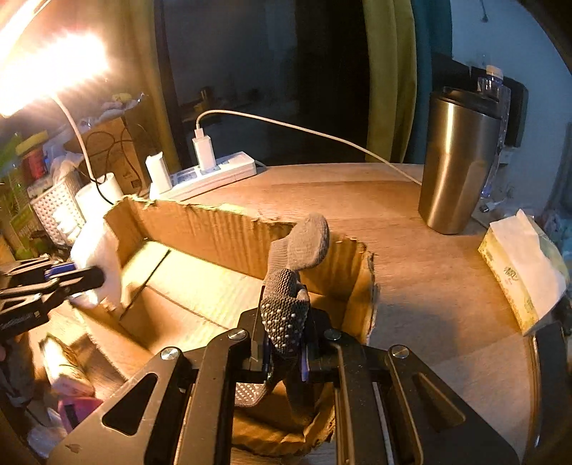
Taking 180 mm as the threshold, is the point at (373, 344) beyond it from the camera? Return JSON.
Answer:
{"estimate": false}
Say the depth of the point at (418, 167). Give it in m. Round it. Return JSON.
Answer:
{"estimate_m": 0.35}
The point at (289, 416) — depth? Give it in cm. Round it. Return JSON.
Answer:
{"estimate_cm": 11}
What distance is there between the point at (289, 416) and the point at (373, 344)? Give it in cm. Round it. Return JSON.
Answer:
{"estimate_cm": 8}
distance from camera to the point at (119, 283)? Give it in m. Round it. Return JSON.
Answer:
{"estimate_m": 0.16}
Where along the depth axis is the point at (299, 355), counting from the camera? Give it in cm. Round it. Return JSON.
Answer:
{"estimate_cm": 8}
